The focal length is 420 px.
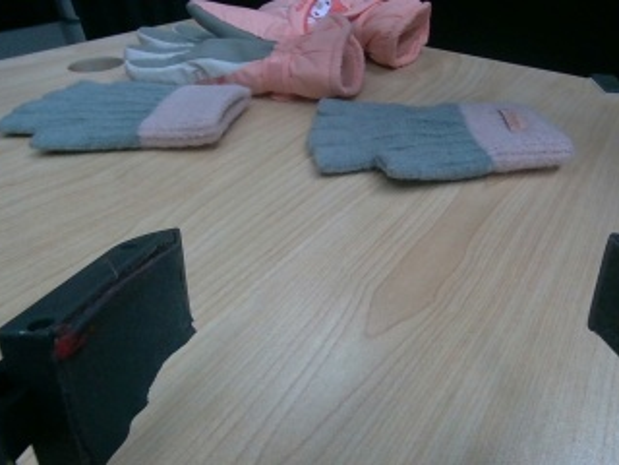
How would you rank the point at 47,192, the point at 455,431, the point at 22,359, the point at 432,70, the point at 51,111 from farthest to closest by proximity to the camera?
the point at 432,70 > the point at 51,111 > the point at 47,192 > the point at 455,431 > the point at 22,359

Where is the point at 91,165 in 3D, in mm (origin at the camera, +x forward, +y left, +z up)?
(270, 132, 41)

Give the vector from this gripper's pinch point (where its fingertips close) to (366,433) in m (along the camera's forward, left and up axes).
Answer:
(0.016, 0.003, -0.054)

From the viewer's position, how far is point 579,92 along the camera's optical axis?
0.349m

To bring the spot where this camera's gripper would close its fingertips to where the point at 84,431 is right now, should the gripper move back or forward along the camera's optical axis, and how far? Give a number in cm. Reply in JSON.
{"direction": "back", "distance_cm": 4.7}

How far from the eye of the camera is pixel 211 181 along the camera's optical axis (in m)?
0.250

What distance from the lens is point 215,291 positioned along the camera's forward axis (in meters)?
0.179

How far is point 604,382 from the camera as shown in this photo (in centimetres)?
13.4

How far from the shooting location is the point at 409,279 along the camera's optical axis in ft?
0.586

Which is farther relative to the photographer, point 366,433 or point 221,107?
point 221,107

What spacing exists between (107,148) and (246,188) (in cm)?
10.6

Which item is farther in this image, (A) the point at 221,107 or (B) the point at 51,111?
(B) the point at 51,111

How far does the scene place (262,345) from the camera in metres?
0.156

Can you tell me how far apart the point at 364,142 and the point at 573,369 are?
17.1cm

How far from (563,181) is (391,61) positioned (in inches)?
8.38

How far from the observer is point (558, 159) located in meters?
0.242

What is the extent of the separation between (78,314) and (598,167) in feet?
0.940

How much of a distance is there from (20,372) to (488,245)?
18.2cm

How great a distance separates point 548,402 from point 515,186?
13.8 centimetres

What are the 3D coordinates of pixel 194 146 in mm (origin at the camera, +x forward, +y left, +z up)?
(284, 75, 57)

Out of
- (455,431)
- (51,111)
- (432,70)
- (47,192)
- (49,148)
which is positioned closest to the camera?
(455,431)

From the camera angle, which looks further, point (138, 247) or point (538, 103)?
point (538, 103)

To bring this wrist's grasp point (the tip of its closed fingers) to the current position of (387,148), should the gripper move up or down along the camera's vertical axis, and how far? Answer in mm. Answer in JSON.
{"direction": "up", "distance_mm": 59}

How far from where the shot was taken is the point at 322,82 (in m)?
0.312

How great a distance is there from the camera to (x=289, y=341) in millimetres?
157

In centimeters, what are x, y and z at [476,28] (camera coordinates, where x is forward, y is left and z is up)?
(48.3, -20.0, 24.5)

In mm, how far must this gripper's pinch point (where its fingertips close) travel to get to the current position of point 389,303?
62
